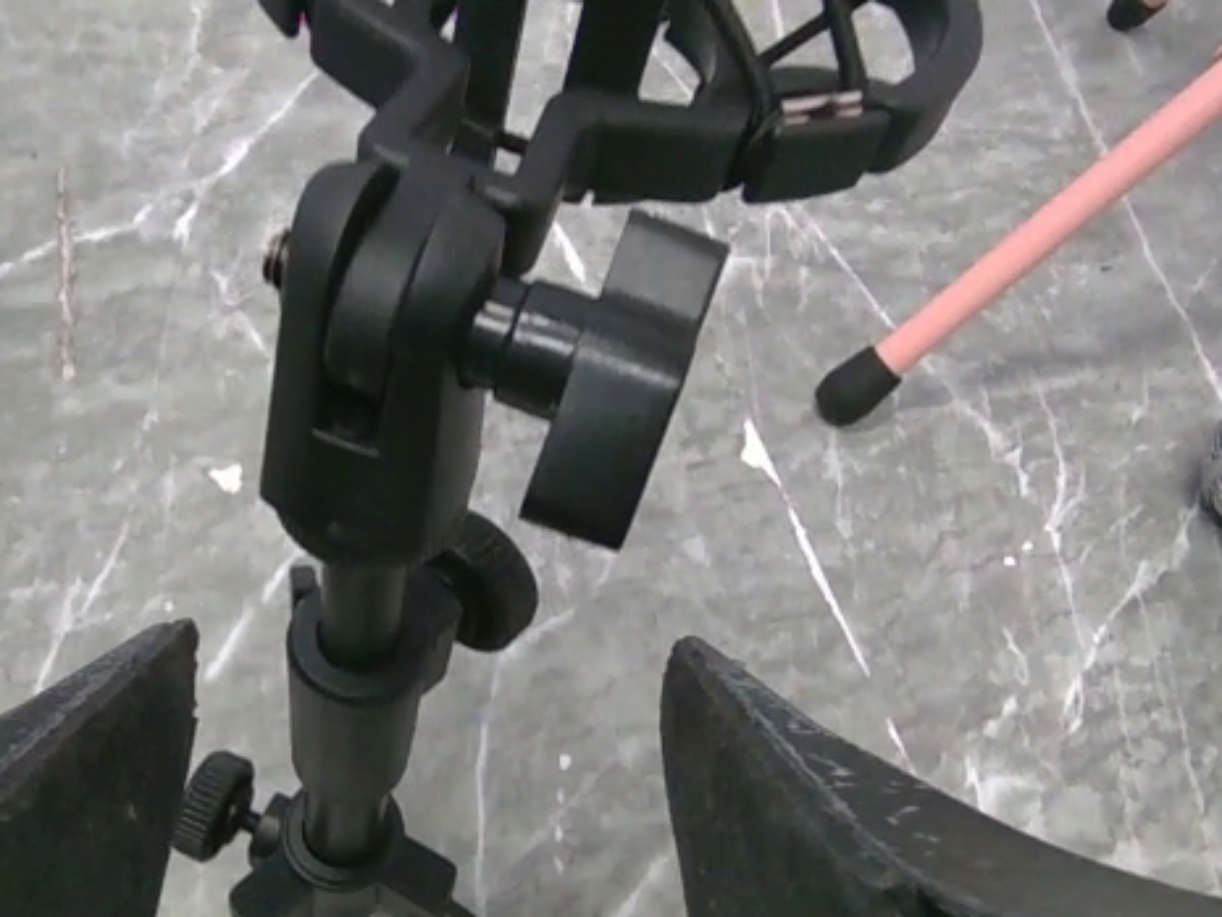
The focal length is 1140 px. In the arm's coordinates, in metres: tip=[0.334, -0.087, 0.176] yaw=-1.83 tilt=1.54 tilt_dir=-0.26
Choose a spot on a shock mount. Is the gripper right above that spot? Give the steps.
Shock mount: at (424, 329)
Where the gripper would land: (426, 655)
Error right in the image ~ -0.006 m
Error up in the image ~ -0.007 m, ignoring height (the point only appears above the landing spot because of the viewpoint)
Image right, in the arm's axes = (cos(yaw), sin(yaw)) = (cos(-1.83), sin(-1.83)) = (-0.256, -0.967)
Image up, in the arm's axes = (-sin(yaw), cos(yaw)) = (0.967, -0.256)
Move = error right * image right + error up * image up = -0.006 * (-0.256, -0.967) + (-0.007) * (0.967, -0.256) = (-0.005, 0.008) m
Goal = tip + move = (0.334, -0.087) + (-0.005, 0.008) = (0.329, -0.079) m
Distance to move = sqrt((-0.005)**2 + 0.008**2) = 0.009 m
Lined up (within 0.02 m)? 0.009 < 0.02, so yes
